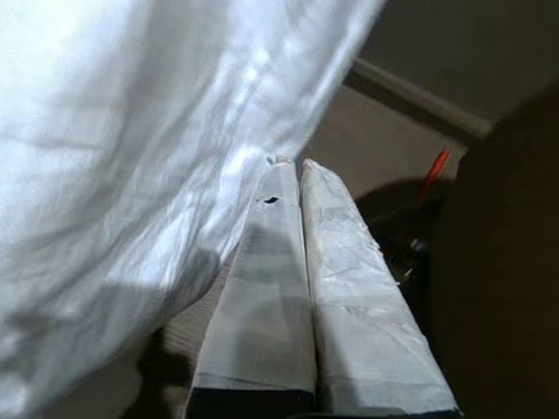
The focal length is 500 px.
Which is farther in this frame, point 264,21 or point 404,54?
point 404,54

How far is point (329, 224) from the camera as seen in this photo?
111mm

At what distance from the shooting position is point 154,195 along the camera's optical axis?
214 mm

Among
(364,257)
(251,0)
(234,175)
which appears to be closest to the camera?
(364,257)

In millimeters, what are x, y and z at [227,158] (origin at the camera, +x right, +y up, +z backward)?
(-26, 25, -245)

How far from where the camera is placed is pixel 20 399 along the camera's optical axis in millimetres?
178

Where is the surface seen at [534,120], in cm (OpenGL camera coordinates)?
(16.3, 5.7, -33.1)

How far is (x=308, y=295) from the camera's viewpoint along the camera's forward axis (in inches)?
3.67

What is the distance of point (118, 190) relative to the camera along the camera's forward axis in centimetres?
19.3

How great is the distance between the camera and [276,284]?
0.306 ft

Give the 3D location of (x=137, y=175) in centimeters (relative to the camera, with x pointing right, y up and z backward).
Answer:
(-5.8, 1.4, -20.1)

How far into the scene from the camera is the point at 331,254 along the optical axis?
102mm

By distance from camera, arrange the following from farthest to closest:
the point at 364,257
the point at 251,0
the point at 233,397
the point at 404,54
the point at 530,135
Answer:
the point at 404,54 → the point at 530,135 → the point at 251,0 → the point at 364,257 → the point at 233,397

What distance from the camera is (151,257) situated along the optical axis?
222mm

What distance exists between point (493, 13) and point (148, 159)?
0.58 meters

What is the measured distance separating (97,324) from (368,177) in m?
0.74

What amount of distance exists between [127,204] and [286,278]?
0.12 m

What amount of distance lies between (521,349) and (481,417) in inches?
3.27

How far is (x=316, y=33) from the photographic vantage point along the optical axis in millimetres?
220

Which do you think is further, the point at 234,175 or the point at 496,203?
the point at 496,203

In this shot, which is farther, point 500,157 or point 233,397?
point 500,157
